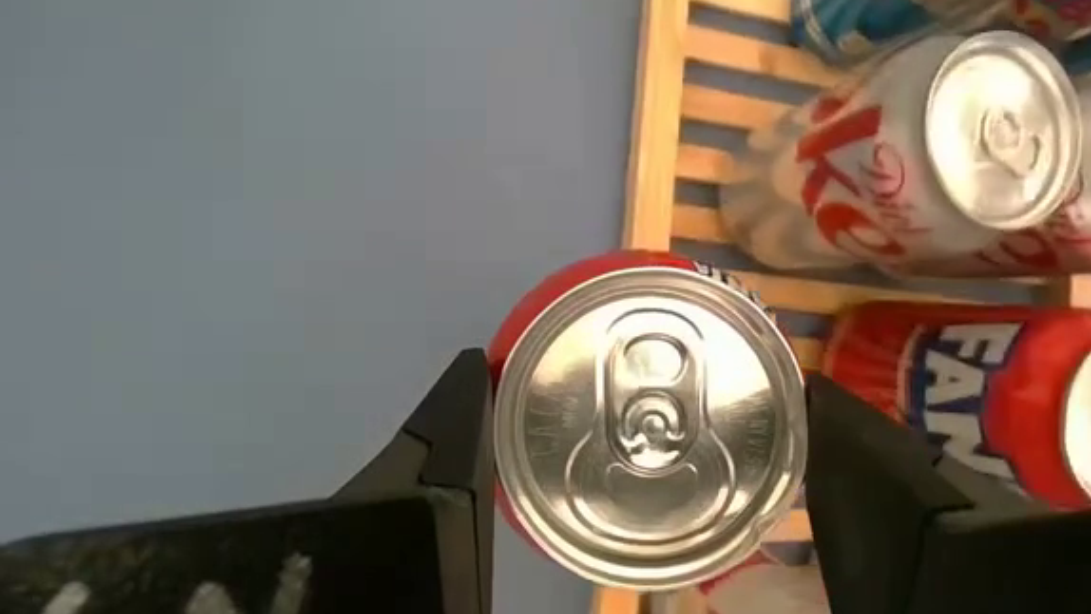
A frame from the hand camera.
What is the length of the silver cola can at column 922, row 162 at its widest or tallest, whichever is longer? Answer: About 129 millimetres.
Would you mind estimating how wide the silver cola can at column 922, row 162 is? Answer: About 61 millimetres.
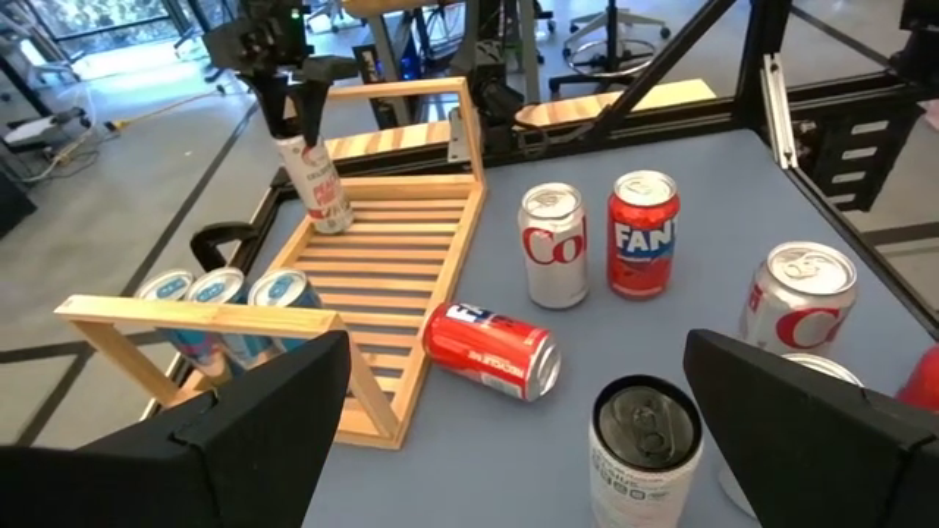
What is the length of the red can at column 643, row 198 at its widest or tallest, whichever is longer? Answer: About 128 millimetres.
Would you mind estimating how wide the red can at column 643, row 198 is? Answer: About 59 millimetres.
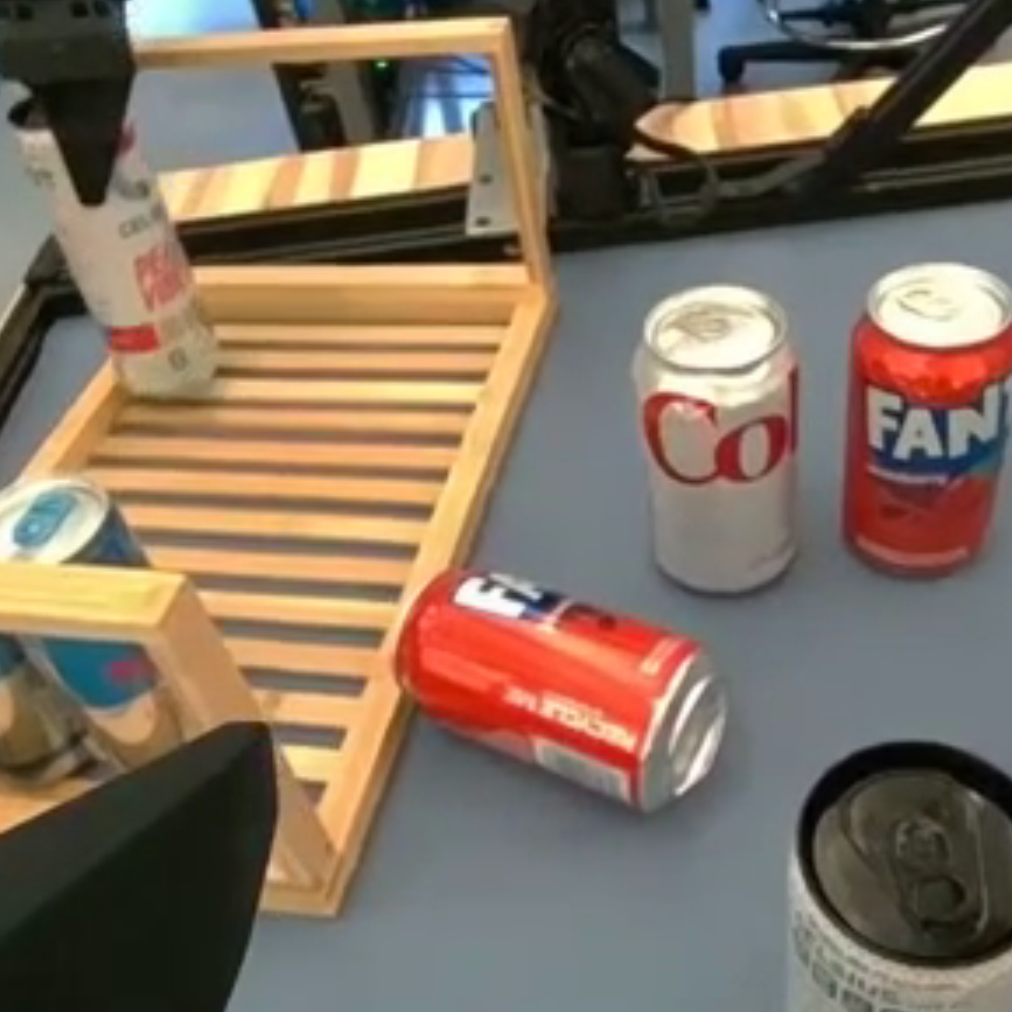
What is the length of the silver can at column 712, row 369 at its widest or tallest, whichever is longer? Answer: About 125 millimetres.
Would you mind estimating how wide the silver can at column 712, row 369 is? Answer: About 60 millimetres.
